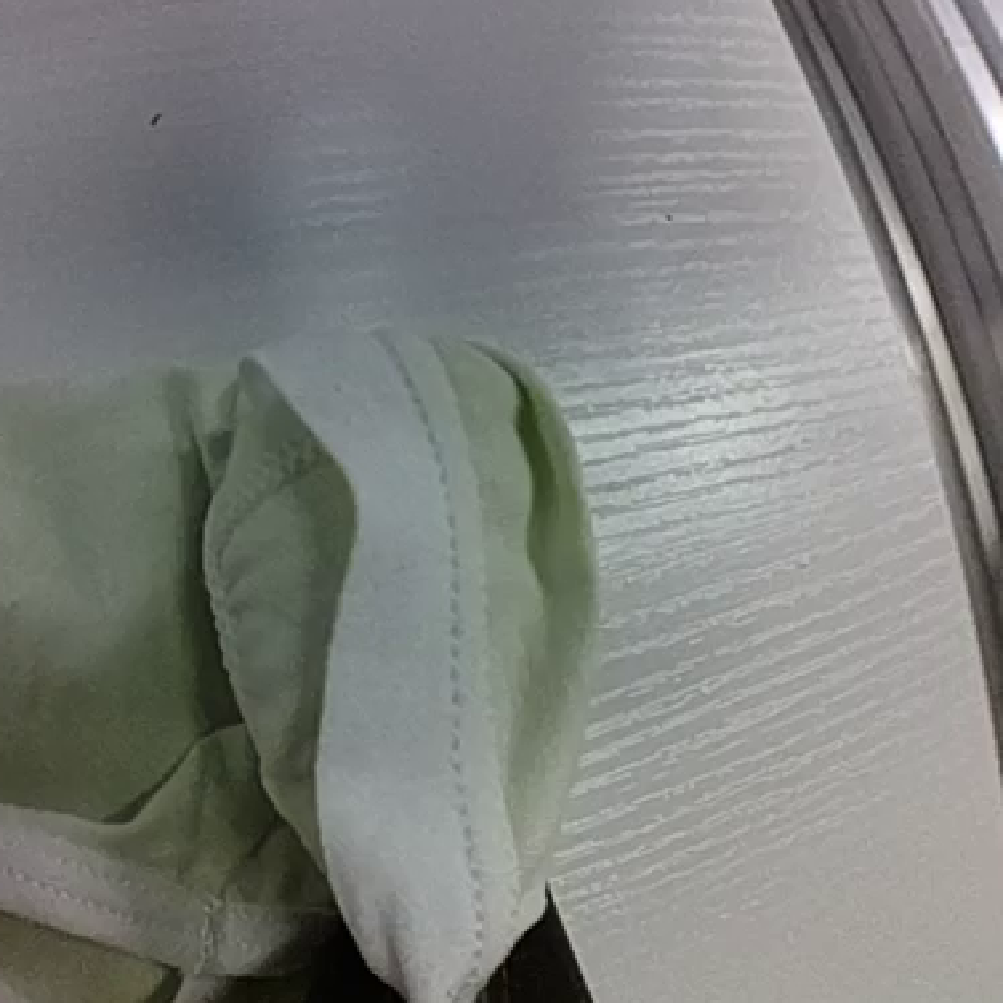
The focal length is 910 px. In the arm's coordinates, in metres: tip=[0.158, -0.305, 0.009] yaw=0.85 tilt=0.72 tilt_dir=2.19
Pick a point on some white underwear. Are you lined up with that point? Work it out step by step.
White underwear: pixel (19, 682)
Spot straight below the gripper: (429, 877)
Gap right in the picture ≈ -0.048 m
Gap up in the picture ≈ 0.023 m
Picture right, in the arm's axes = (cos(yaw), sin(yaw)) = (cos(0.85), sin(0.85)) = (0.660, 0.751)
Picture up, in the arm's axes = (-sin(yaw), cos(yaw)) = (-0.751, 0.660)
Move = gap right * picture right + gap up * picture up = -0.048 * (0.660, 0.751) + 0.023 * (-0.751, 0.660) = (-0.049, -0.021) m
New position = tip + move = (0.158, -0.305) + (-0.049, -0.021) = (0.109, -0.326) m
Length of the move = sqrt((-0.049)^2 + (-0.021)^2) = 0.053 m
Lined up (within 0.02 m)? 0.053 >= 0.02, so no
